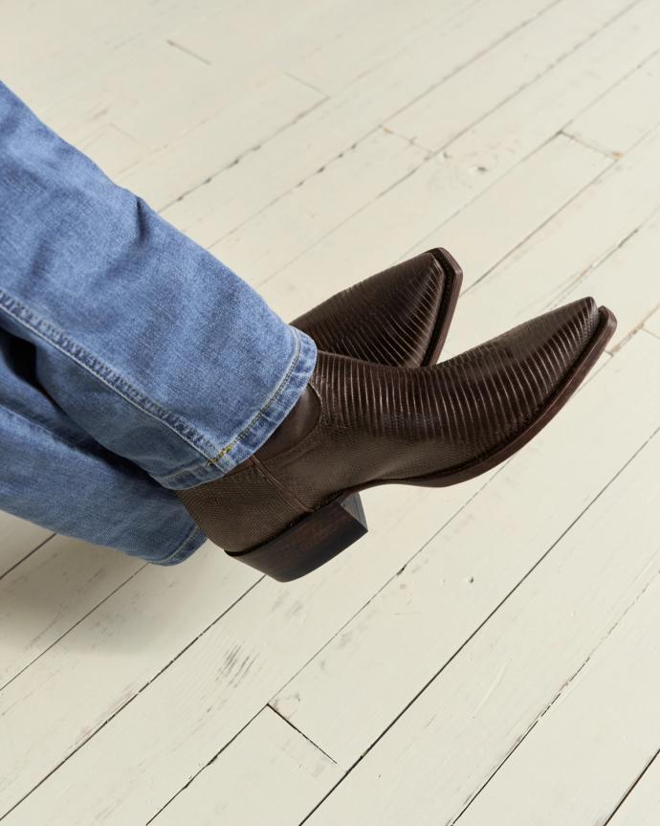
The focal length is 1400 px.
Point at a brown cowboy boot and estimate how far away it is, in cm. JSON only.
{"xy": [391, 436], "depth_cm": 88.0}
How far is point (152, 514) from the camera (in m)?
0.923
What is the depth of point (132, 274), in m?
0.773
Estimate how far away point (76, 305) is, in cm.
75.5
